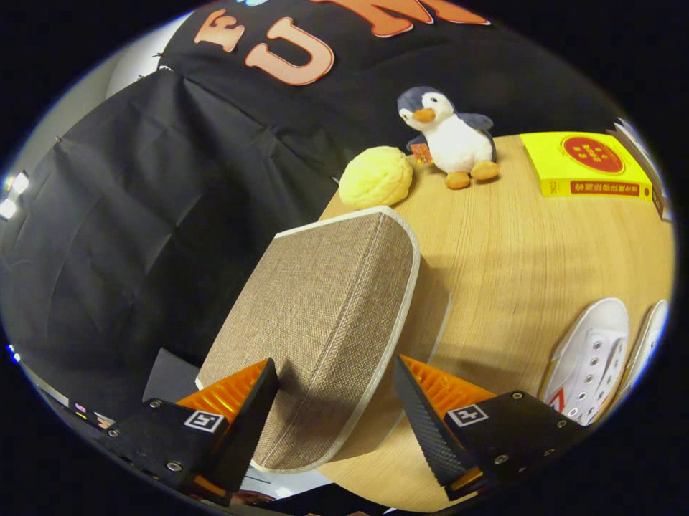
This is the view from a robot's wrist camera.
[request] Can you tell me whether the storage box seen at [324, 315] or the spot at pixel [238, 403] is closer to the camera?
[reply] the spot at pixel [238, 403]
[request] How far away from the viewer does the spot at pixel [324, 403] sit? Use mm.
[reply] 114 millimetres
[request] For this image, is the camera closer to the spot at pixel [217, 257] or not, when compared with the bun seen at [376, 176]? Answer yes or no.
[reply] no
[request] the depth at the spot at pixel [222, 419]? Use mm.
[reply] 60 millimetres
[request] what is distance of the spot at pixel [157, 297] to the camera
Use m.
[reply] 0.683 metres
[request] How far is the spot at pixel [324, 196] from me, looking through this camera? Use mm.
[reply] 976 millimetres
